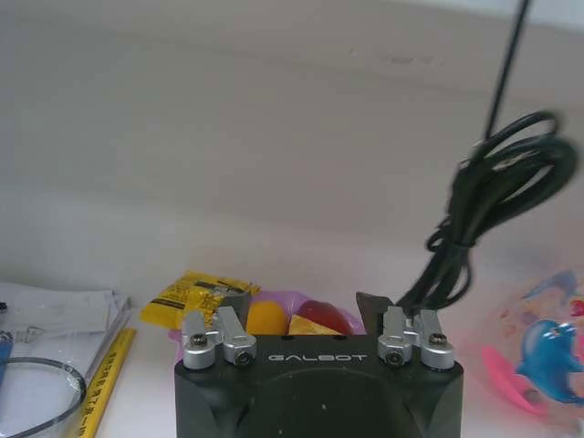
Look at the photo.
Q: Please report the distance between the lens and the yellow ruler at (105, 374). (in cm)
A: The camera is 33.6 centimetres from the yellow ruler at (105, 374).
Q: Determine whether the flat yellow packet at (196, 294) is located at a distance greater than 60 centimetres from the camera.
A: nope
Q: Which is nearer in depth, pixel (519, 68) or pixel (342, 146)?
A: That would be pixel (519, 68).
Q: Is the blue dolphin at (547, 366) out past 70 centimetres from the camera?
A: nope
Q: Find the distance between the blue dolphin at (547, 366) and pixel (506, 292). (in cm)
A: They're about 12.4 centimetres apart.
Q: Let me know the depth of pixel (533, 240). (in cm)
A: It's about 43.8 centimetres away.
